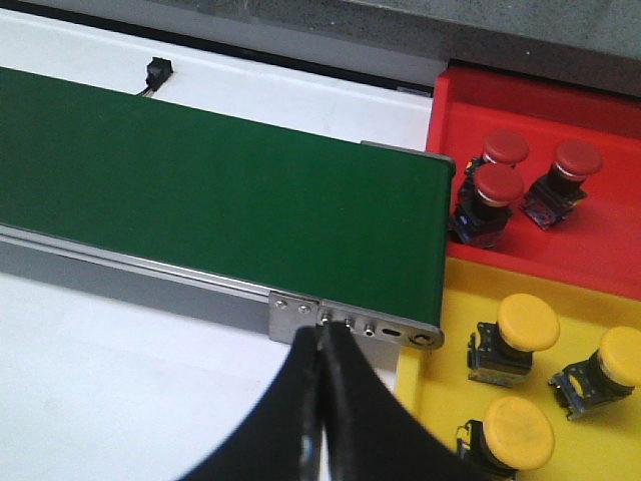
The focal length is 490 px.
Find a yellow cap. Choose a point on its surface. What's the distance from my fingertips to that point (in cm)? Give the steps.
Where the fingertips would meet: pixel (330, 364), depth ≈ 11.7 cm
Yellow cap: pixel (517, 430), depth ≈ 26.4 cm
Forward = object depth - fingertip depth = 26.4 - 11.7 = 14.7 cm
Right of the fingertips ≈ 10.3 cm
Down from the fingertips ≈ 7.5 cm
Straight-line distance = √(forward² + right² + down²) = √(14.7² + 10.3² + 7.5²) = 19.5 cm
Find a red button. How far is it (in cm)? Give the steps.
Pixel: (504, 145)
Edges: (484, 147), (528, 147)
Apparent size = 528 - 484 = 44 px
Actual size ≈ 3.5 cm
Depth = focal length · actual size / apparent size = 490 · 3.5 / 44 = 39.0 cm
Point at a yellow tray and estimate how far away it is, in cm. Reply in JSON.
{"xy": [597, 445], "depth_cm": 33.7}
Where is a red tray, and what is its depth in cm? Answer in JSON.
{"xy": [591, 251], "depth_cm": 43.6}
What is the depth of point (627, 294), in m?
0.38
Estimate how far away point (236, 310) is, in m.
0.38
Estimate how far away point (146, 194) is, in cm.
35.4
